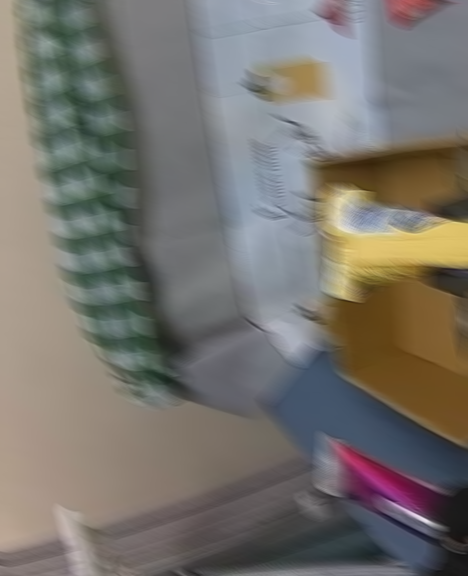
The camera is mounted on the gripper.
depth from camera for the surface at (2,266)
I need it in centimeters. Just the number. 98.1
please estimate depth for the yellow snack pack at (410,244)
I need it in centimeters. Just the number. 12.2
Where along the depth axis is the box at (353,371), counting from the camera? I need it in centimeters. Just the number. 66.8
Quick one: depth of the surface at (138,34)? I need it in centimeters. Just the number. 76.6
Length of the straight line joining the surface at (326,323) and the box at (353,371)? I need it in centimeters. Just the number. 20.4
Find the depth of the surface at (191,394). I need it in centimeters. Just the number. 94.9
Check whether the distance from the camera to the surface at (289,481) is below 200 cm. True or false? true
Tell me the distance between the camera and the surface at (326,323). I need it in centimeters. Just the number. 86.6
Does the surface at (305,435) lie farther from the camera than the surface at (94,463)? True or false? false
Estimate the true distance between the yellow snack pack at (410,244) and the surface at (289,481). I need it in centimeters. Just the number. 123.4
